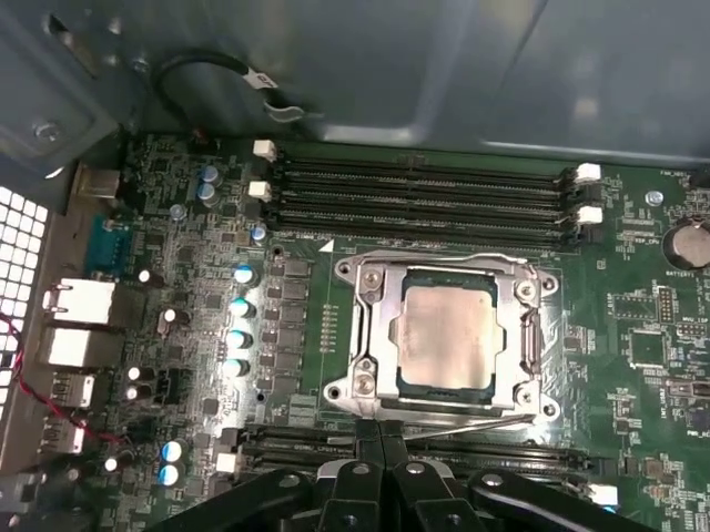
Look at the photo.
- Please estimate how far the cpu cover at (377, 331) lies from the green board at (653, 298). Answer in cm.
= 13
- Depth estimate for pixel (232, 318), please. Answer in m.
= 0.20
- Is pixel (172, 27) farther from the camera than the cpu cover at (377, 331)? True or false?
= False.
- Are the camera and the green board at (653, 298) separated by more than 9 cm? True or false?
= True.
